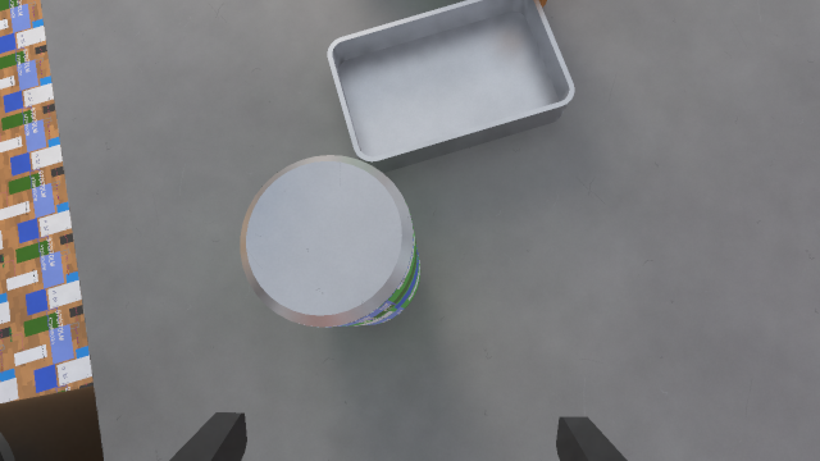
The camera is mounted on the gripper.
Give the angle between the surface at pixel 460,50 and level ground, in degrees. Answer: About 0°.
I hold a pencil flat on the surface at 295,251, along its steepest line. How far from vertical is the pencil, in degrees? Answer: About 90°.
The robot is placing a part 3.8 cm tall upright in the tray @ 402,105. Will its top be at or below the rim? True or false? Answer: False.
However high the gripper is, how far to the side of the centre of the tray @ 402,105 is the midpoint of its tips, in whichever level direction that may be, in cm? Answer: About 18.0 cm.
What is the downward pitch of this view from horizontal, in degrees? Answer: About 78°.
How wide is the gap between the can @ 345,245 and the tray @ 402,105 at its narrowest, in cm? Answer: About 3.2 cm.
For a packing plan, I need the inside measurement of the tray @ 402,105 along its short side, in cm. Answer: About 8.3 cm.
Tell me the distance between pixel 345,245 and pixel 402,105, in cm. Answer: About 16.7 cm.
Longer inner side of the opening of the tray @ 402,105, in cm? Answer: About 13.6 cm.
